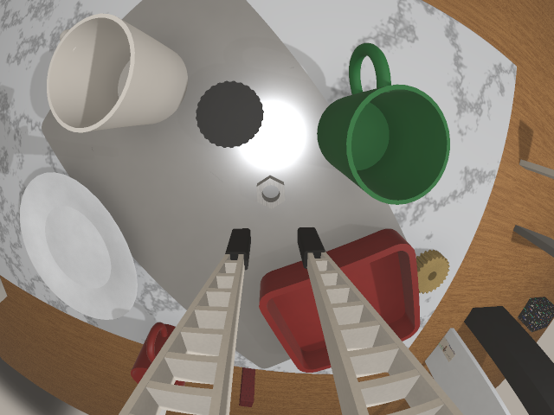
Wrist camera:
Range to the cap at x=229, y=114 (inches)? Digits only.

8.0

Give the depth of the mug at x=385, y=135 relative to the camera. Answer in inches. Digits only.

8.8

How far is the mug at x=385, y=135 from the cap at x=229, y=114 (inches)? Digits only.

5.8

